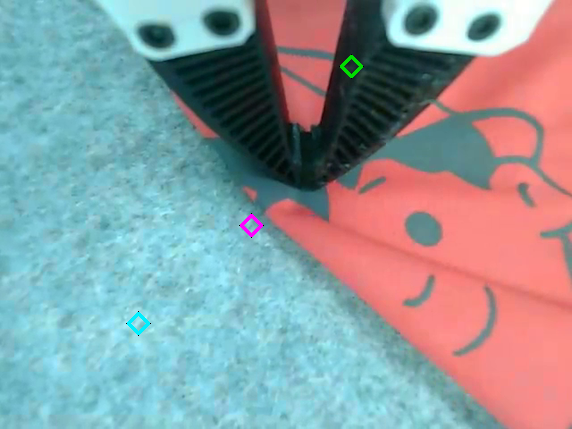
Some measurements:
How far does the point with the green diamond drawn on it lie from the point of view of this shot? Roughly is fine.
Roughly 9 cm.
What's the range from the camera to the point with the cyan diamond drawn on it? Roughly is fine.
Roughly 10 cm.
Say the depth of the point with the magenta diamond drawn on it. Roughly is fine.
Roughly 12 cm.
